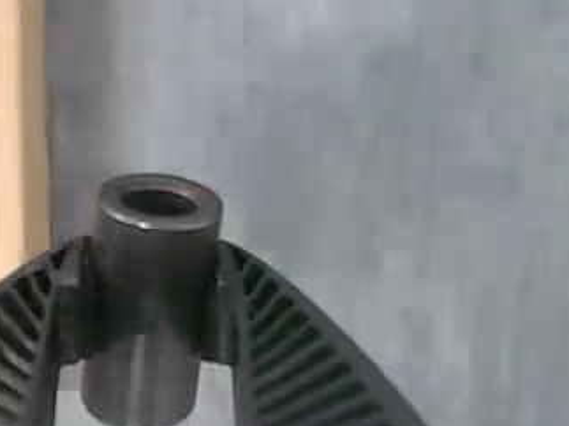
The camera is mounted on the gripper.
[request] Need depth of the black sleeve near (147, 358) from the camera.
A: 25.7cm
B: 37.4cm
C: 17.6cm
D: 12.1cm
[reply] D
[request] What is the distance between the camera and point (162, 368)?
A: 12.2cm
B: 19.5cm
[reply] A
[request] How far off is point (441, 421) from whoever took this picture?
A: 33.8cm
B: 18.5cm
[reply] B
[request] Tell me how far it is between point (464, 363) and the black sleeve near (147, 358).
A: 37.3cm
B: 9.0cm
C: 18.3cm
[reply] B
